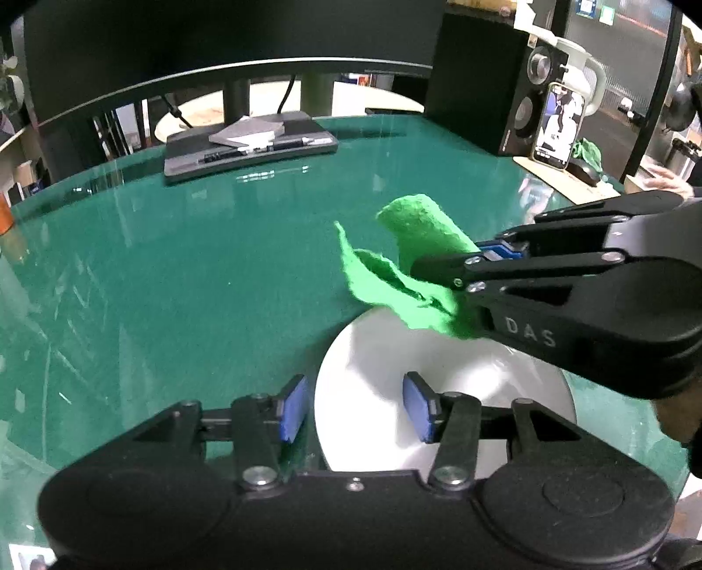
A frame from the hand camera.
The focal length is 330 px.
- Tell me how far into the scene the surface at (606, 195) sits, measured from the camera. Measure in m. Leave out the unit.
= 0.445
- Tell me how far into the scene the surface at (359, 24) sits, measured from the camera. Measure in m. Leave out the unit.
= 0.292
- Tell me how far into the scene the surface at (235, 298) sits, measured from the camera. Measure in m. Leave out the unit.
= 0.209
- Tell me how far into the scene the surface at (288, 362) sits, measured from the camera. Measure in m. Leave out the unit.
= 0.181
- Tell me how far into the scene the surface at (339, 100) sits, measured from the camera. Measure in m. Leave out the unit.
= 0.758
- Tell me how far into the scene the surface at (518, 126) sits, measured from the camera. Measure in m. Leave out the unit.
= 0.439
